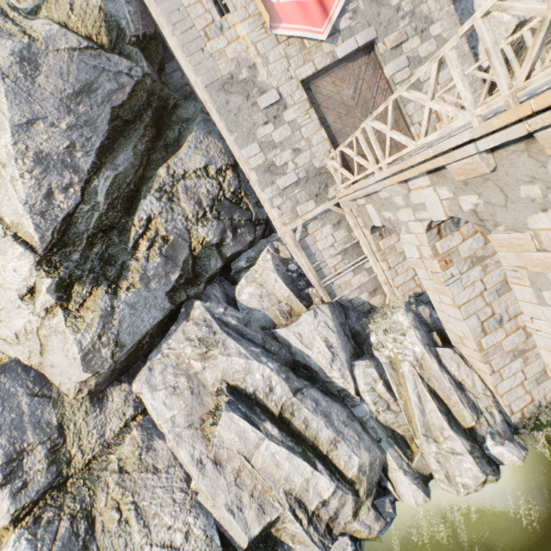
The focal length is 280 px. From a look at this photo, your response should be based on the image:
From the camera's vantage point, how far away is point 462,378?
8156 millimetres

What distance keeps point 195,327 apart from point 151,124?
8.14 m

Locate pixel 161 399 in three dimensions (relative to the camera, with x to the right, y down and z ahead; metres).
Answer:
(-3.78, 4.12, 9.13)

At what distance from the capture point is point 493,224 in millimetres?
4816

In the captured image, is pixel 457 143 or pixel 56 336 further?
pixel 56 336

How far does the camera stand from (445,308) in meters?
7.83

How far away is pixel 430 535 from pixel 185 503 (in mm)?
6798

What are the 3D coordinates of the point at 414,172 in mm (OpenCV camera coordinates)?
(2766, -2047, 5480)

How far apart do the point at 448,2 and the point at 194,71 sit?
911 cm

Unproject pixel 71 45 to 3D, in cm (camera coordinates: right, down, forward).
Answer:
(-696, -784, 938)

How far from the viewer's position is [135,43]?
1030 cm

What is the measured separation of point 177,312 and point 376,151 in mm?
8684

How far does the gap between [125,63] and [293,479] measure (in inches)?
587

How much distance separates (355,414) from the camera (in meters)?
8.84

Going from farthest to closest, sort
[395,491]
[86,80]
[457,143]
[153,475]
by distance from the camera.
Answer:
[86,80] > [153,475] > [395,491] > [457,143]

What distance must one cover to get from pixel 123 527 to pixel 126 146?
12.3m

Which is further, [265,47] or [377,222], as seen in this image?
[265,47]

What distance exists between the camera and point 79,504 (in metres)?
8.45

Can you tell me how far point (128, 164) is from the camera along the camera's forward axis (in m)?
9.91

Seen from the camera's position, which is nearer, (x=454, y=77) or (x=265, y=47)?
(x=454, y=77)

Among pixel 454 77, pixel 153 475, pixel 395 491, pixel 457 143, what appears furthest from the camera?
pixel 153 475

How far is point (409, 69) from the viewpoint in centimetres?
977

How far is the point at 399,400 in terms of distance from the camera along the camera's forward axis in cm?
871
